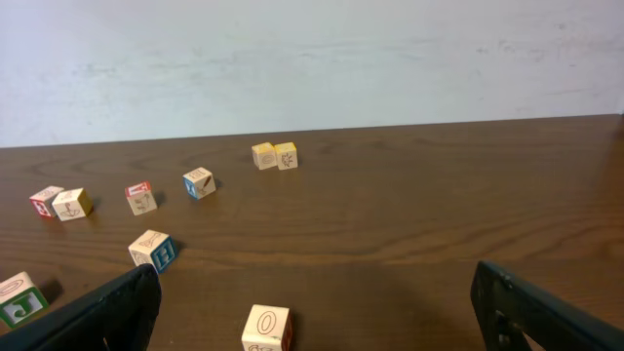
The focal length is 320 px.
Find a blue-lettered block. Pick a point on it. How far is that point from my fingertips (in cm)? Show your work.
Where the fingertips would meet: at (308, 290), depth ~ 9.5 cm
Blue-lettered block: at (152, 248), depth ~ 31.5 cm
Forward = object depth - fingertip depth = 31.5 - 9.5 = 22.0 cm
Right of the fingertips ~ -15.6 cm
Down from the fingertips ~ 3.9 cm
Distance = sqrt(forward**2 + right**2 + down**2) = sqrt(22.0**2 + (-15.6)**2 + 3.9**2) = 27.3 cm
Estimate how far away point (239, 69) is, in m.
0.551
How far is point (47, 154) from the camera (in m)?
0.597
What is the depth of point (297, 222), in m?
0.378
